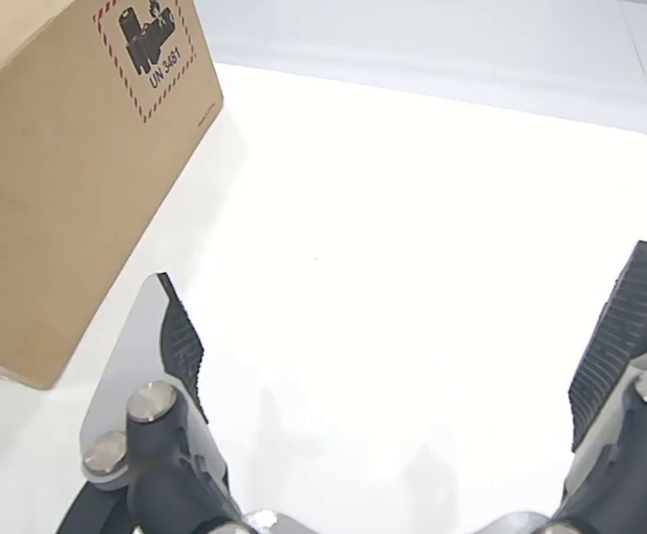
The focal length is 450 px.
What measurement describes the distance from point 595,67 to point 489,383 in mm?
1632

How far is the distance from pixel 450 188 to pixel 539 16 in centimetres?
169.5

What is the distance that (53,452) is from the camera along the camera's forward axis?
31.1 cm

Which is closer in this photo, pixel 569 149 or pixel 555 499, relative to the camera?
pixel 555 499

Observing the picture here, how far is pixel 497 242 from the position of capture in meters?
0.357

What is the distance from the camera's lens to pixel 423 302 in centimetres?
33.6

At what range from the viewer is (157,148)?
38.8 centimetres

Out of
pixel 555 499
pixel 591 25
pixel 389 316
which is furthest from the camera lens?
pixel 591 25

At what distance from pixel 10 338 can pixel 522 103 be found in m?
1.451

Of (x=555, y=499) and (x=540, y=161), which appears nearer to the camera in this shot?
(x=555, y=499)

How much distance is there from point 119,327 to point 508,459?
0.903ft

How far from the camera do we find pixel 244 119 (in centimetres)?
45.4

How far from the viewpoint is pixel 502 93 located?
140.5 centimetres

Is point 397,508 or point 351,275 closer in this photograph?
point 397,508

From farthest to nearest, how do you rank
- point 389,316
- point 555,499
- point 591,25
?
point 591,25
point 389,316
point 555,499

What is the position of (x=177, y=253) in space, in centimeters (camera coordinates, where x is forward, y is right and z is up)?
(38.1, -11.1, 0.6)

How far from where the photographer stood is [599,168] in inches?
15.27

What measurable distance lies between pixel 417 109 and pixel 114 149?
266 millimetres

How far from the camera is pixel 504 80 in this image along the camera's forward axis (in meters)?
1.437

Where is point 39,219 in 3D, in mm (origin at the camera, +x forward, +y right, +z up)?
(298, -164, 26)

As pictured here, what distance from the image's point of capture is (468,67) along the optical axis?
148.4cm

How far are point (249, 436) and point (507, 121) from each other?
14.05 inches

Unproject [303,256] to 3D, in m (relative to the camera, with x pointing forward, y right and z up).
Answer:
(0.368, -0.017, 0.002)
